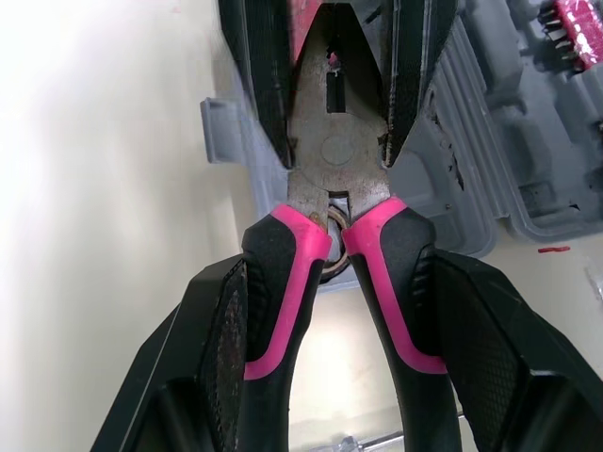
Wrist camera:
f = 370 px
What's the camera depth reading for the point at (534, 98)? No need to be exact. 20 centimetres
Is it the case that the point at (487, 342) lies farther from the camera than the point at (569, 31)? No
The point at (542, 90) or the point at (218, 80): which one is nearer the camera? The point at (542, 90)
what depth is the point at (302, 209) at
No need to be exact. 9 centimetres
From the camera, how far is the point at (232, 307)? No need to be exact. 8 centimetres
